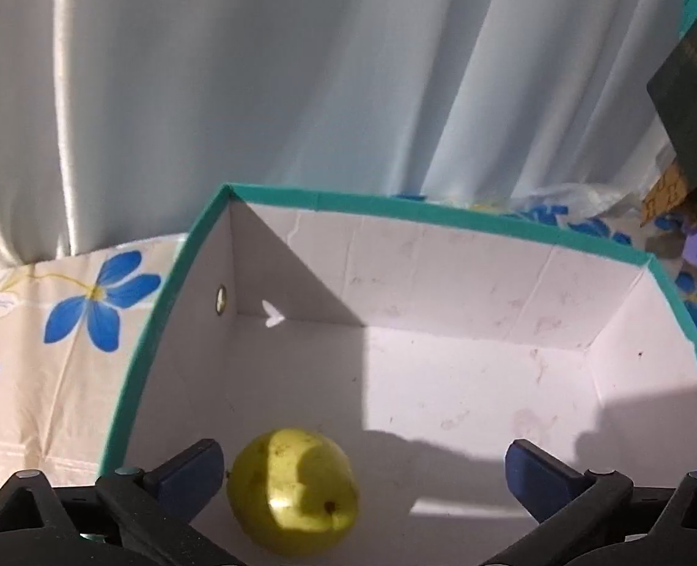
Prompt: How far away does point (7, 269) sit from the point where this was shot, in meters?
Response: about 0.334 m

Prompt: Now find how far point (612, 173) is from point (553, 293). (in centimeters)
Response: about 34.2 cm

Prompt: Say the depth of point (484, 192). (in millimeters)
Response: about 489 mm

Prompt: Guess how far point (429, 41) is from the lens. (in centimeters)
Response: about 34.8 cm

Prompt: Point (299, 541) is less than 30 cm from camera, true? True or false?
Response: true

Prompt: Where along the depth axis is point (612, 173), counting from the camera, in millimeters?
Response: about 523 mm

